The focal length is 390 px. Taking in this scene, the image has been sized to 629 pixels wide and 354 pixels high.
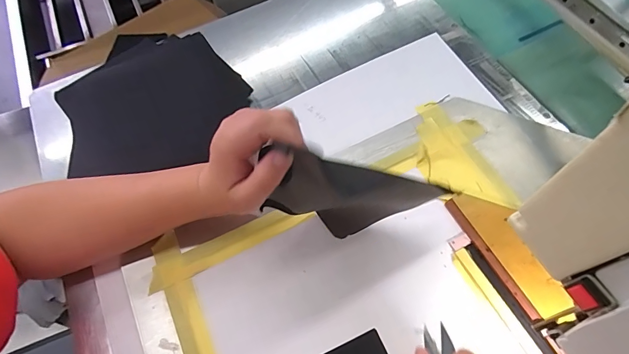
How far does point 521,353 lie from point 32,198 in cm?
42.2

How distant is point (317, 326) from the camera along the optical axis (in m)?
0.326

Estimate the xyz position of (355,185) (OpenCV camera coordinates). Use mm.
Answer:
(32, 7, 304)

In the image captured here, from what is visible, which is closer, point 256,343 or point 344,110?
point 256,343

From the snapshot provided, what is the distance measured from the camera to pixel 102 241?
33.2cm

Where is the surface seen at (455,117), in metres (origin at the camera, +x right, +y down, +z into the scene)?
(0.151, -0.064, 0.411)

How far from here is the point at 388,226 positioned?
365 mm

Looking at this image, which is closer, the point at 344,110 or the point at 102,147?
the point at 344,110

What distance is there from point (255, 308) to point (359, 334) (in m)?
0.092

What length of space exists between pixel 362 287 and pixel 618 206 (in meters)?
0.217

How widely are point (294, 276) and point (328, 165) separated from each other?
12.2cm

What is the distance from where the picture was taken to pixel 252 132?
249 millimetres

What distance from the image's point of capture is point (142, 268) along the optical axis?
35.7cm

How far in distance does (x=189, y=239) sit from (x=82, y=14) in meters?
1.622

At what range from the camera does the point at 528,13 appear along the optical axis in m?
0.496

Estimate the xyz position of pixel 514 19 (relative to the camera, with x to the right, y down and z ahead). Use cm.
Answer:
(25.6, -20.1, 49.2)

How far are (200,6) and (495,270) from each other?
29.80 inches

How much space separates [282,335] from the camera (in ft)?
1.066

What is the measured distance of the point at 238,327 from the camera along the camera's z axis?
1.082 ft

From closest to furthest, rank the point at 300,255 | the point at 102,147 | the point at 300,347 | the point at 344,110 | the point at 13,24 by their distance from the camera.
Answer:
the point at 300,347, the point at 300,255, the point at 344,110, the point at 102,147, the point at 13,24

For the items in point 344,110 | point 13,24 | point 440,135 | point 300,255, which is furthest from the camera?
point 13,24

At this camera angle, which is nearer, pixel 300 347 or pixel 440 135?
pixel 300 347

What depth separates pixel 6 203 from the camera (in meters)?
0.317
